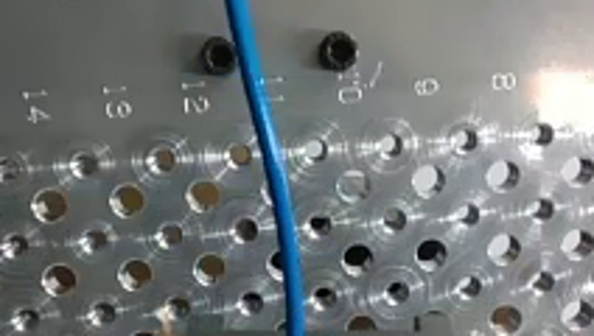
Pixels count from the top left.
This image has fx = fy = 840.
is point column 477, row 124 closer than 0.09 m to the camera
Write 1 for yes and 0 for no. 0
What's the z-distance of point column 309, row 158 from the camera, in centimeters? 22 cm or so.
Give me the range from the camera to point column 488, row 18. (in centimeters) The depth is 22 cm.
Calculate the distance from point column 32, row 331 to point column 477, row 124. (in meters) Around 0.13 m, point to point.
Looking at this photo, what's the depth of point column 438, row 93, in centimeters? Maybe 22 cm.
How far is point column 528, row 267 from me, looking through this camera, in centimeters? Estimated at 23 cm.
